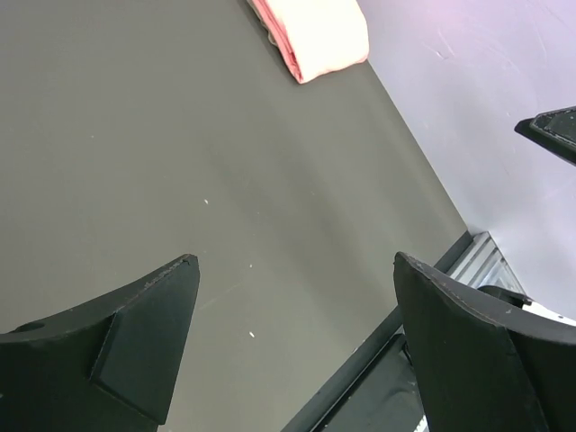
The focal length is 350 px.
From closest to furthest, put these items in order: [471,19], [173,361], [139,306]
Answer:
[139,306] → [173,361] → [471,19]

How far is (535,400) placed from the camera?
6.1cm

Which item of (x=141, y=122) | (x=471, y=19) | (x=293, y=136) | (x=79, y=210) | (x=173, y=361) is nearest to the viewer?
(x=173, y=361)

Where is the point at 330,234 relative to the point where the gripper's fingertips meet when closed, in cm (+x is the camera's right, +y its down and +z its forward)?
(6.1, 1.0, 42.6)

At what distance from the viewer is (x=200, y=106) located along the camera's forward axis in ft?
1.706

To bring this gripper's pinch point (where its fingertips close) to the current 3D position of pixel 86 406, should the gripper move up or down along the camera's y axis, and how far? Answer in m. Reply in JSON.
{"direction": "down", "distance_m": 0.020}

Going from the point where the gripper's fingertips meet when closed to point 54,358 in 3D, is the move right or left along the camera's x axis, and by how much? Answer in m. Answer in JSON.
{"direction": "left", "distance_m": 0.043}

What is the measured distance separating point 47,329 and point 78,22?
0.538 m

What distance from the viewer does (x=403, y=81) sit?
811mm

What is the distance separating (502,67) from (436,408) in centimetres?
75.1

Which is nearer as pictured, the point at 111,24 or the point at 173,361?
the point at 173,361

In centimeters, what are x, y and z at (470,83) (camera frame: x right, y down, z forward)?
(36.6, -27.5, 71.7)

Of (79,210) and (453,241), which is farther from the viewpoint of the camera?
(453,241)

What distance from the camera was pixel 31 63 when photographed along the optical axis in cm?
41.7

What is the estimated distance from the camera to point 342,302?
0.546 m

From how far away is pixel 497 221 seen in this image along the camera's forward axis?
2.611 feet

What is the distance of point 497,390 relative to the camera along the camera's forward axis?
0.235 ft

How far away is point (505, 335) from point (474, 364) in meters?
0.014

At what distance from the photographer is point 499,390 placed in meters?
0.071

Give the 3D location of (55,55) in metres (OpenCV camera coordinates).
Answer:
(-0.296, -0.201, 0.433)

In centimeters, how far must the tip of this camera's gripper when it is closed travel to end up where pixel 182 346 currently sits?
5.4

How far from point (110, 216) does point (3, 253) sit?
0.343 feet

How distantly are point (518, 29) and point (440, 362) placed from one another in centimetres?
74.5

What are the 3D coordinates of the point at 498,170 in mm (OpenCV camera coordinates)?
(442, -99, 749)

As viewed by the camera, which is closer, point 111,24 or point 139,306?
point 139,306

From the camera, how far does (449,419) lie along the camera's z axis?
0.308ft

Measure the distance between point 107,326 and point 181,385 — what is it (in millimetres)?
365
